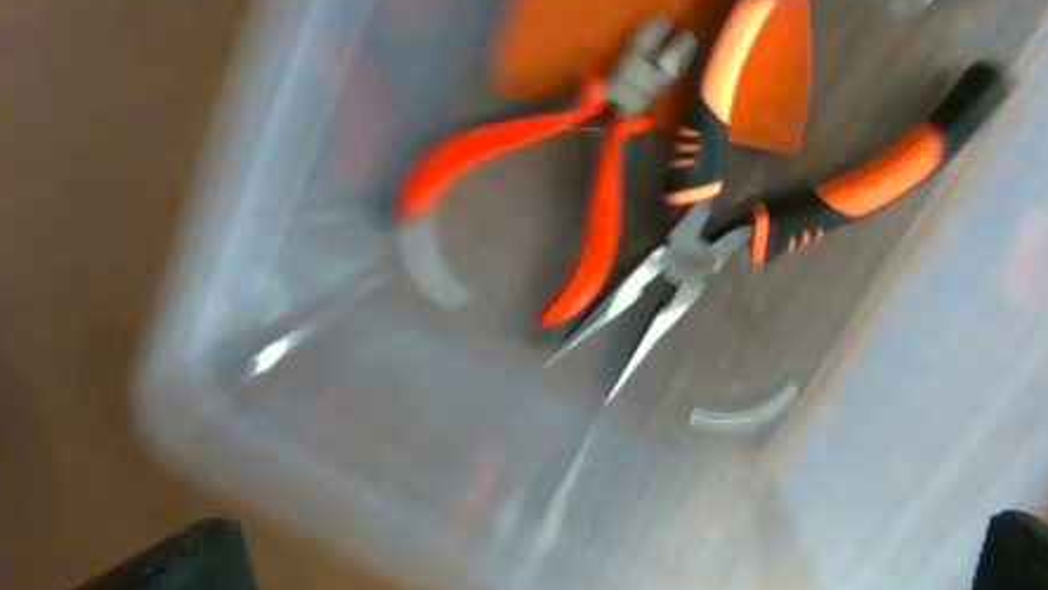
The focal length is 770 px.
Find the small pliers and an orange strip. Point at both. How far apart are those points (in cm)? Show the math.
Small pliers: at (652, 67), depth ≈ 22.0 cm
Orange strip: at (872, 187), depth ≈ 22.5 cm
Difference in the image plane ≈ 7.3 cm
Depth difference = 22.5 − 22.0 = 0.5 cm
Total distance = √(difference in the image plane² + depth difference²) = √(7.3² + 0.5²) = 7.3 cm
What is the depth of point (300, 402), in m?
0.268
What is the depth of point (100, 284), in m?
0.257
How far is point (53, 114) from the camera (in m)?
0.241
